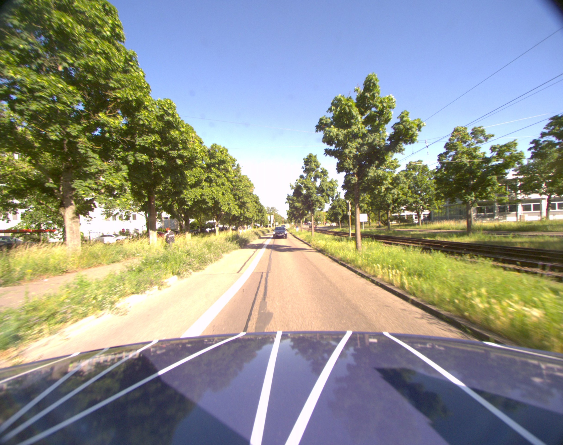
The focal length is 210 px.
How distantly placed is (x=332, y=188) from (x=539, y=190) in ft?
121

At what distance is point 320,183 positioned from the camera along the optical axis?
21.1 meters

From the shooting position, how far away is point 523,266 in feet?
24.9

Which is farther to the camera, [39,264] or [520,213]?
[520,213]

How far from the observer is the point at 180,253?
728cm

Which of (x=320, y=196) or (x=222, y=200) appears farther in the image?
(x=320, y=196)

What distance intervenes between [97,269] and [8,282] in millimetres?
2670

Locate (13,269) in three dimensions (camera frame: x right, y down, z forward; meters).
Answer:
(-8.25, 1.43, 6.25)

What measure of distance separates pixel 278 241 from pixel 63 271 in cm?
1709

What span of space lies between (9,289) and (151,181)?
8029mm

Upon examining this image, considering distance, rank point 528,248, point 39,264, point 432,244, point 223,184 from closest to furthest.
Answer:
point 39,264, point 528,248, point 432,244, point 223,184

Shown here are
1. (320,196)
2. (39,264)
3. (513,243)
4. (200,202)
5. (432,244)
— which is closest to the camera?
(39,264)

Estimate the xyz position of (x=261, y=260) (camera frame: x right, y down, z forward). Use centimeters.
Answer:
(-99, 193, 1044)

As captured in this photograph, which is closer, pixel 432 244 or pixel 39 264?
pixel 39 264

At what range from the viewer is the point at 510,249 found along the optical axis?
1143 centimetres

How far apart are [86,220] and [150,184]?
17.8 ft

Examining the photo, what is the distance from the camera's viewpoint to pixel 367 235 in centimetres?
2834

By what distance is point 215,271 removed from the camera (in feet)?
26.3

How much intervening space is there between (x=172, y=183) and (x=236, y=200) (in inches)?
814

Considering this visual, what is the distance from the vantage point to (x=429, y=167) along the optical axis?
40987 millimetres

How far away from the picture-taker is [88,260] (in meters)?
8.47

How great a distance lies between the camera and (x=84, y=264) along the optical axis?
26.4ft

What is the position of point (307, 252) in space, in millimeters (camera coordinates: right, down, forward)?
(1595, 1845, 12820)
